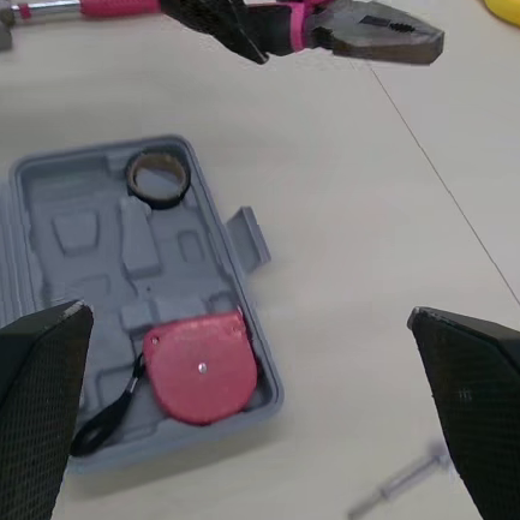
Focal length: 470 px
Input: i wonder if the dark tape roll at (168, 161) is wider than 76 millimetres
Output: no
